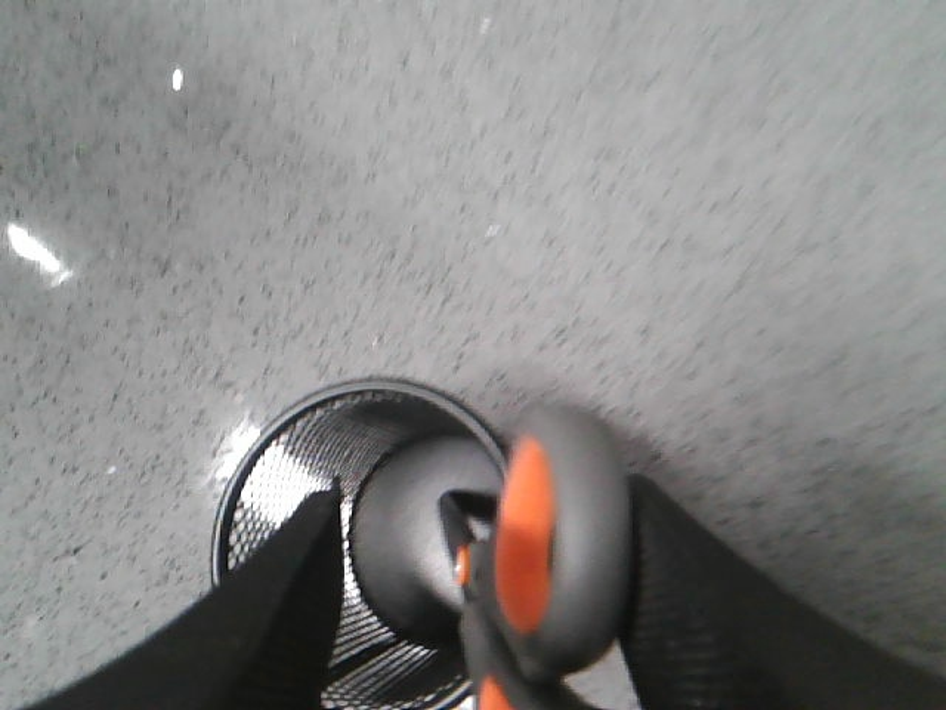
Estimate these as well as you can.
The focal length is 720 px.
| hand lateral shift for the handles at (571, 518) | right: 0.5 inches |
